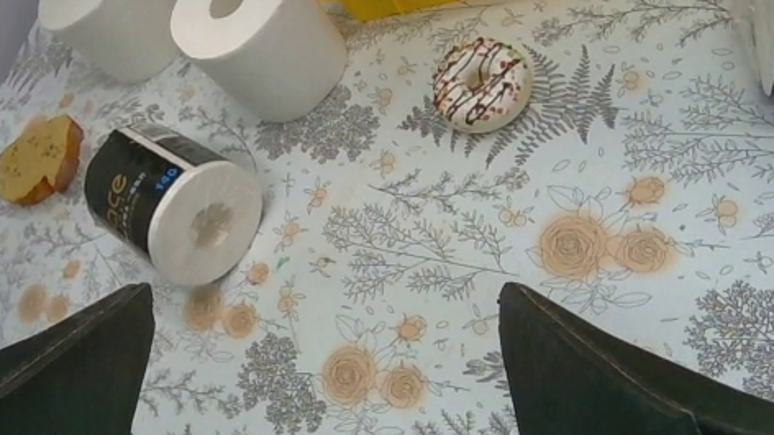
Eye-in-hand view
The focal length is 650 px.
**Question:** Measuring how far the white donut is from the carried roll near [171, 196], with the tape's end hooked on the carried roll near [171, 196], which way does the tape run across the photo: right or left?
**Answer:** right

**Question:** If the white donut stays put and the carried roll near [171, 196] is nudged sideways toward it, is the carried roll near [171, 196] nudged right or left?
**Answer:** right

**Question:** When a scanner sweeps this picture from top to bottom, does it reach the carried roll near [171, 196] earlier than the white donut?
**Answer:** no

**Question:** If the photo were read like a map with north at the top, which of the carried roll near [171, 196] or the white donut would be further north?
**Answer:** the white donut

